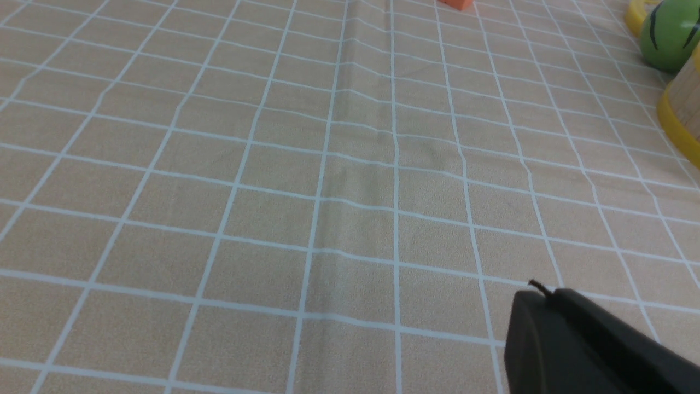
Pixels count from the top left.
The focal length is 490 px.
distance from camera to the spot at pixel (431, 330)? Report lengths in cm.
That's 24.2 cm.
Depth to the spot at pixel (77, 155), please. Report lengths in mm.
271 mm from the camera.
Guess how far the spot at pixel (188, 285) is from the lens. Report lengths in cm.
The camera is 22.8 cm from the spot at pixel (188, 285).
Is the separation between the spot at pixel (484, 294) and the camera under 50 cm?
yes
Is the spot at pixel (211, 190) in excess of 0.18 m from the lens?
yes
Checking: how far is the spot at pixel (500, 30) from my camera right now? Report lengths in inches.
It's 21.3 in away.
